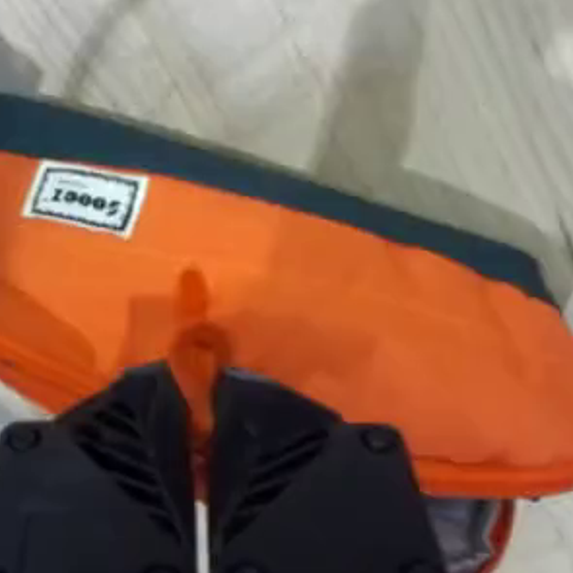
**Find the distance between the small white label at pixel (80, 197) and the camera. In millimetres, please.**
around 223 millimetres

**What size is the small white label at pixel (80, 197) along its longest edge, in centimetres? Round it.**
around 4 centimetres

